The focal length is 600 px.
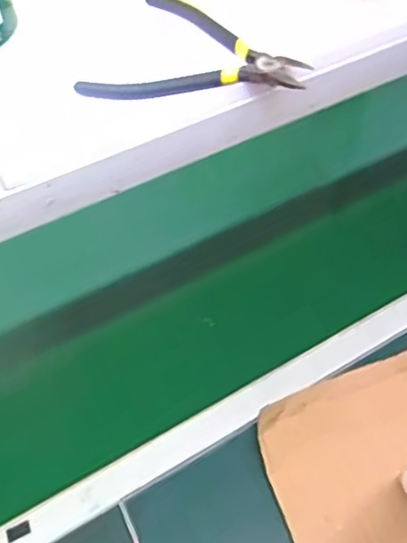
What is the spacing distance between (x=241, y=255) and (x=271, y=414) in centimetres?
47.6

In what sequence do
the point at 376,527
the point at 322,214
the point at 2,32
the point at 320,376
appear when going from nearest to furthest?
the point at 2,32 < the point at 376,527 < the point at 320,376 < the point at 322,214

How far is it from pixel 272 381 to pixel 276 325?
423 mm

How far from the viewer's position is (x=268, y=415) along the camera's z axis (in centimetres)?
75.5

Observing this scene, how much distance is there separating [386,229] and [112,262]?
541 millimetres

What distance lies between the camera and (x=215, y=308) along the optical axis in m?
1.211

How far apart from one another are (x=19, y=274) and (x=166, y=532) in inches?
25.72

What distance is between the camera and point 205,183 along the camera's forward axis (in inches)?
45.18

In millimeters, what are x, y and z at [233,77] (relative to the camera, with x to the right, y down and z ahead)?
(20, -126, 373)

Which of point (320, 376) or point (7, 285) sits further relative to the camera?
point (7, 285)

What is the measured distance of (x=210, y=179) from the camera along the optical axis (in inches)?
44.93

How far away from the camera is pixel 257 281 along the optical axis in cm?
119.7

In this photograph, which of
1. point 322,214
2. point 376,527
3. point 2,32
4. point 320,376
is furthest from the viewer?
point 322,214

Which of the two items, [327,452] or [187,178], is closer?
[327,452]

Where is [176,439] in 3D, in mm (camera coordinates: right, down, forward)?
(-32, 192, 763)

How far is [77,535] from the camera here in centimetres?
73.1

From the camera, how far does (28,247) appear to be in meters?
1.190

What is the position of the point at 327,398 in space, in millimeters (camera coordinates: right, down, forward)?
(149, 146, 758)

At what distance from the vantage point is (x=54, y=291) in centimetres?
122.6

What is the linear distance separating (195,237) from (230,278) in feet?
0.347

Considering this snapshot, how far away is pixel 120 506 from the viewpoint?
721 millimetres

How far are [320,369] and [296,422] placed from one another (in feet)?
0.258

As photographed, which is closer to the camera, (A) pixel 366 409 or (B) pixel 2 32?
(B) pixel 2 32
